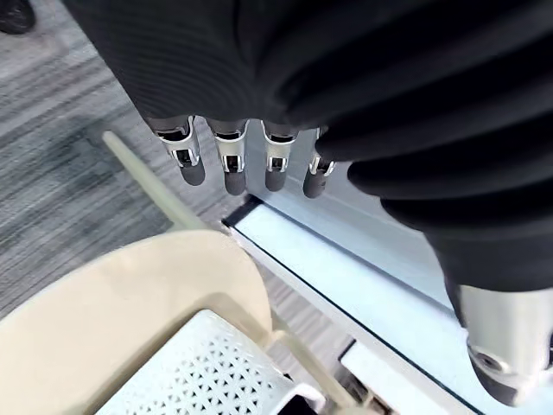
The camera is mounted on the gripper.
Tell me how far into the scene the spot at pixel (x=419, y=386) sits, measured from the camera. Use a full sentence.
Relative to the camera, the spot at pixel (x=419, y=386) sits at a depth of 45.6 cm.
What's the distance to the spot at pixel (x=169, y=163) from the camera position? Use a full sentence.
The spot at pixel (x=169, y=163) is at a depth of 65.1 cm.
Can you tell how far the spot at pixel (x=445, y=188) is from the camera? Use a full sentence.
Along the camera's viewing axis, the spot at pixel (x=445, y=188) is 6.1 cm out.
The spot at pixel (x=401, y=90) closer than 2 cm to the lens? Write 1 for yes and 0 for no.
0
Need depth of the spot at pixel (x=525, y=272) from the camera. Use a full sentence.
The range from the camera to the spot at pixel (x=525, y=272) is 7.2 cm.
